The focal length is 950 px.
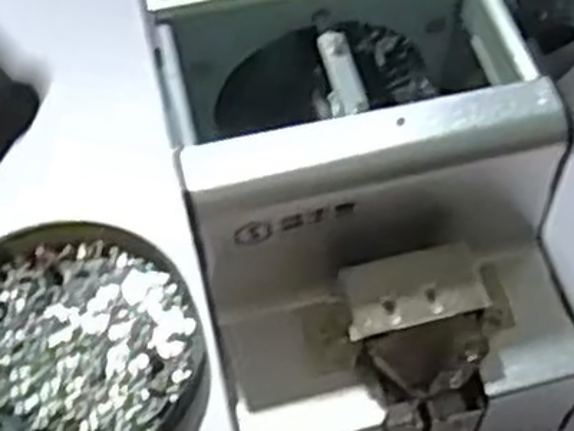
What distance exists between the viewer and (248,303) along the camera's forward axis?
0.334m

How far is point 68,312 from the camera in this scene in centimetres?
42.5

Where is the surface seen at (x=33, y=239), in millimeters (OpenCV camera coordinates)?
(-112, 10, 438)

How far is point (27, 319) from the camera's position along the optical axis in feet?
1.386

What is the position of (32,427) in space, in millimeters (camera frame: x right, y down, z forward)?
(-102, 85, 397)

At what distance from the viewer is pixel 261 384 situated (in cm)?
32.5

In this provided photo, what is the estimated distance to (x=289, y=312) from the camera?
33.5 centimetres

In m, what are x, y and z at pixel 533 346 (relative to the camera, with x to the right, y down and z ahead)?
(0.086, 0.046, 0.326)

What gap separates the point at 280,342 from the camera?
1.091 feet

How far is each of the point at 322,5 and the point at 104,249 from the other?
163mm

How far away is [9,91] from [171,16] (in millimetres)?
87

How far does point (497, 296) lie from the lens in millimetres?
334

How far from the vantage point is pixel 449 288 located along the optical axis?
0.312 metres

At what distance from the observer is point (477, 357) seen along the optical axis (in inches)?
12.40
